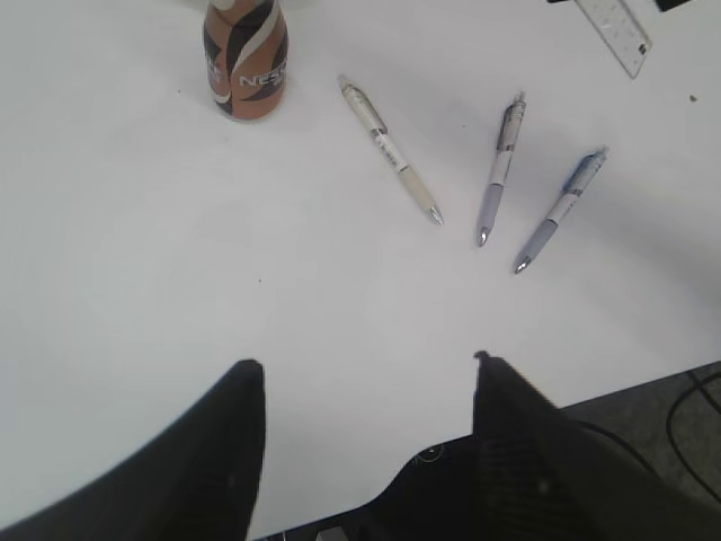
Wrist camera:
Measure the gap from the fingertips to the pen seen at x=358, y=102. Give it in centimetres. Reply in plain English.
The straight-line distance between the gripper tips and the pen seen at x=358, y=102 is 37.0 centimetres.
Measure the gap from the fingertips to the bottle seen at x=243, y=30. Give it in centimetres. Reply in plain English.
The straight-line distance between the gripper tips and the bottle seen at x=243, y=30 is 28.7 centimetres.
